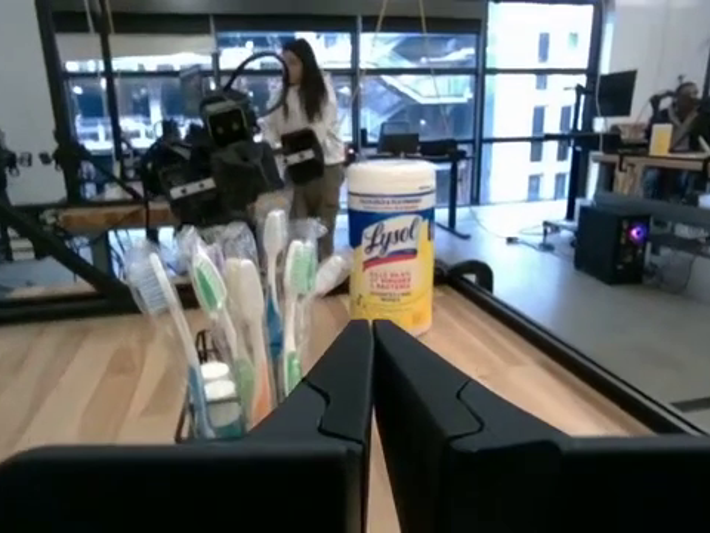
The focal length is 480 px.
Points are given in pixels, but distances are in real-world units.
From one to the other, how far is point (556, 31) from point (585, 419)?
5.40 meters

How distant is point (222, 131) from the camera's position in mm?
515

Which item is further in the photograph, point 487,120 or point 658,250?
point 487,120

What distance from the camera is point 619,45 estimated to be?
15.819 feet

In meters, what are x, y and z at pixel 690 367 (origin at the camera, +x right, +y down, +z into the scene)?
(1.456, 0.441, 2.153)

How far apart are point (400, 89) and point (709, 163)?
2.76 m

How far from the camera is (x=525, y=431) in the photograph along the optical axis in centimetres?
6.1

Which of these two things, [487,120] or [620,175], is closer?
[620,175]

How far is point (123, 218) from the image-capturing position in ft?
5.20

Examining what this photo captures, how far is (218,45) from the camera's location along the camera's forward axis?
4241 mm

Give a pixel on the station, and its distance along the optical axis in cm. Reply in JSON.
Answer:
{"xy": [225, 376], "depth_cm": 28.8}

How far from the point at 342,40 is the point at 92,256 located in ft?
11.84

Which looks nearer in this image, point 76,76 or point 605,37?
point 76,76

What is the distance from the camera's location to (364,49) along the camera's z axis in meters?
4.58

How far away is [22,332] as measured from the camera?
62.5 centimetres

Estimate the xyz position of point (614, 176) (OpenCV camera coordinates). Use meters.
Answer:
(1.954, -0.676, 3.707)

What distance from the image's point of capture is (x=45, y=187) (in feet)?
6.69

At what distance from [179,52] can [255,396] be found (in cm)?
463.8
